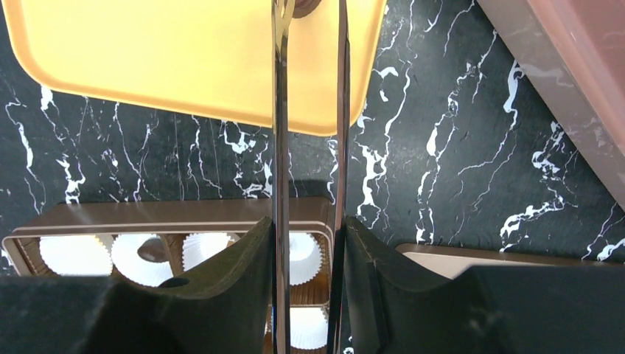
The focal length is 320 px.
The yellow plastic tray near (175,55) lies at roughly 27.7 centimeters from the camera.
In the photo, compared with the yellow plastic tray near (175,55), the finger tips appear lower.
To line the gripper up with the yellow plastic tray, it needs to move 11.6 centimeters left.
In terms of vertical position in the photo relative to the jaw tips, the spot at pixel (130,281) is further down.
